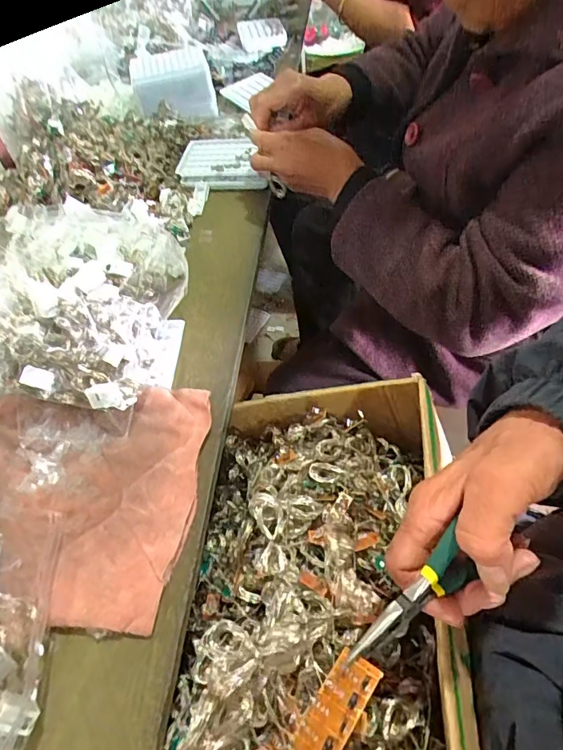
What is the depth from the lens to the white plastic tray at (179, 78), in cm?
74.9
